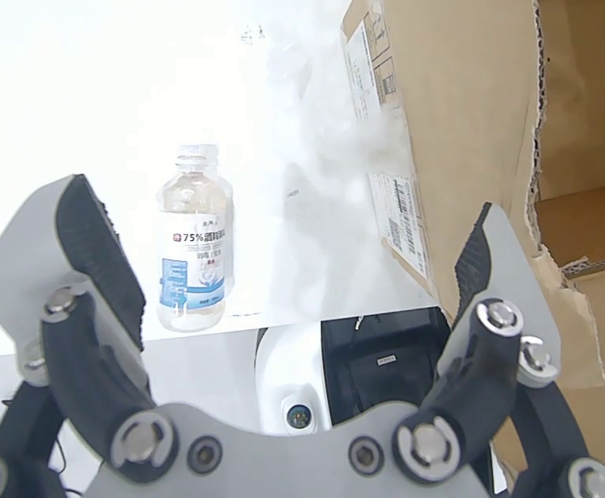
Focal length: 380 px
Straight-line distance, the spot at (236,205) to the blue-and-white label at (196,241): 7.1 cm.
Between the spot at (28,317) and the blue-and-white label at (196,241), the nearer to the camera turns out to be the spot at (28,317).
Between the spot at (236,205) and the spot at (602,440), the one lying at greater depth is the spot at (236,205).
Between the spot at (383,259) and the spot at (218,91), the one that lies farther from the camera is the spot at (383,259).
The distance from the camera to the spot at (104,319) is 8.4 cm.
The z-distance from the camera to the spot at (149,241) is 40.5 cm.
